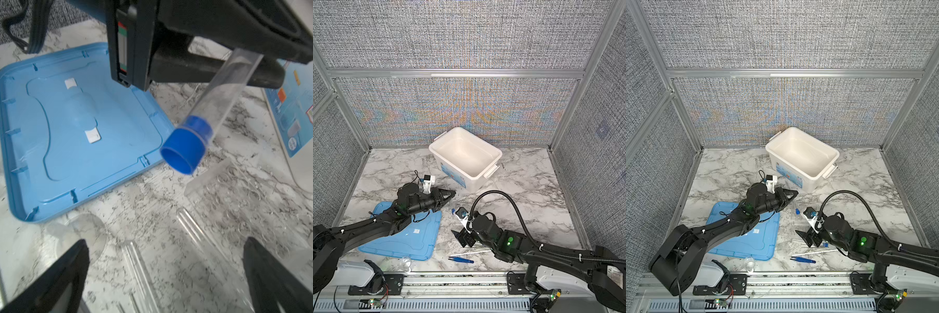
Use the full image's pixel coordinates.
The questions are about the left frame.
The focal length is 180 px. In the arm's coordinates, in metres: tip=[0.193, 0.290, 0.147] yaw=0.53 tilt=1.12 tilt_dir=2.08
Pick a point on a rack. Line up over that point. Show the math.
Rack: pixel (240, 200)
Spot straight below the gripper: (156, 272)
Error right in the picture ≈ 0.119 m
Error up in the picture ≈ 0.080 m
Picture right, in the arm's axes = (cos(yaw), sin(yaw)) = (cos(0.53), sin(0.53)) = (0.863, 0.506)
Picture up, in the arm's axes = (-sin(yaw), cos(yaw)) = (-0.506, 0.863)
Move = error right * picture right + error up * picture up = 0.119 * (0.863, 0.506) + 0.080 * (-0.506, 0.863) = (0.062, 0.129) m
Goal = tip + move = (0.193, 0.290) + (0.062, 0.129) = (0.255, 0.419) m
Distance to move = sqrt(0.062^2 + 0.129^2) = 0.143 m
Already lined up (within 0.02 m)? 0.143 >= 0.02, so no
